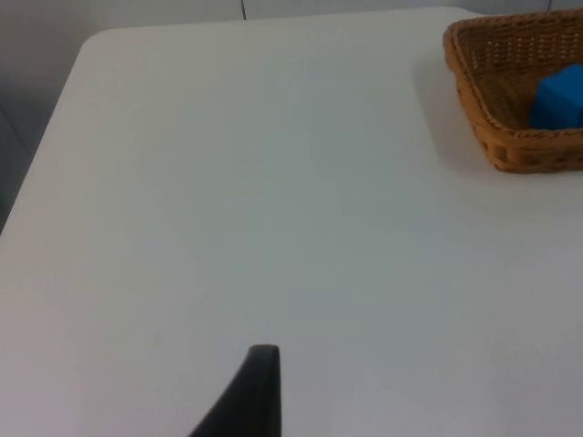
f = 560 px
- Say the depth of the blue cube seen at (x=557, y=101).
- The estimated depth of the blue cube seen at (x=557, y=101) from the camera is 510 mm.
- Which one is closer up, the basket seen at (x=510, y=150) or the point at (x=363, y=401)?
- Looking at the basket seen at (x=510, y=150) and the point at (x=363, y=401), what sits nearer the lens is the point at (x=363, y=401).
- What is the true 3D distance from the basket seen at (x=510, y=150) to the blue cube seen at (x=557, y=101)?
- The blue cube seen at (x=557, y=101) lies at a distance from the basket seen at (x=510, y=150) of about 71 mm.
- In the actual world, the point at (x=363, y=401) is how far from the point at (x=202, y=286)?
- The point at (x=363, y=401) and the point at (x=202, y=286) are 165 mm apart.
- Is the point at (x=508, y=355) more in the foreground than the point at (x=83, y=30)? (yes/no)
- Yes.
- What's the length of the vector from the point at (x=83, y=30) to the point at (x=317, y=228)?
- The direct distance between the point at (x=83, y=30) and the point at (x=317, y=228) works out to 464 mm.
- How far into the scene is the point at (x=317, y=228), counting from the camera?
- The camera is separated from the point at (x=317, y=228) by 508 mm.
- Which one's nearer, the point at (x=151, y=153) or the point at (x=202, y=286)?
- Weighing the point at (x=151, y=153) against the point at (x=202, y=286) for camera distance, the nearer is the point at (x=202, y=286).
